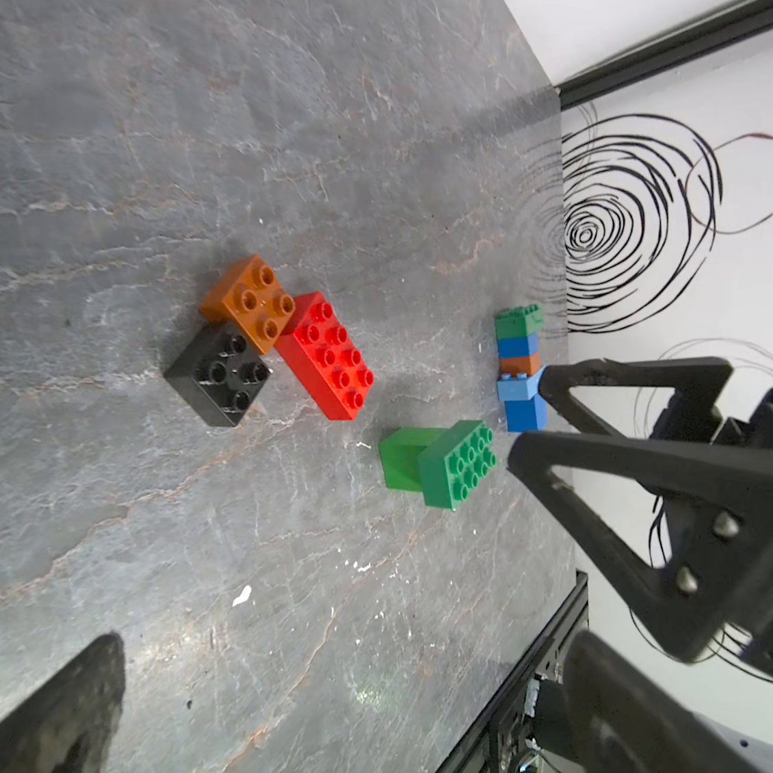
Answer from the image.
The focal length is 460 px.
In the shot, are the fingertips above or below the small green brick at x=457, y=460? below
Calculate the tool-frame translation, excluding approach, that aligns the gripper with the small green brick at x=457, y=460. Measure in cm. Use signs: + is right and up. [6.9, -6.9]
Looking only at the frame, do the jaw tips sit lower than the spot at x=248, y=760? no
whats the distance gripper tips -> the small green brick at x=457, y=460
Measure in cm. 19.1
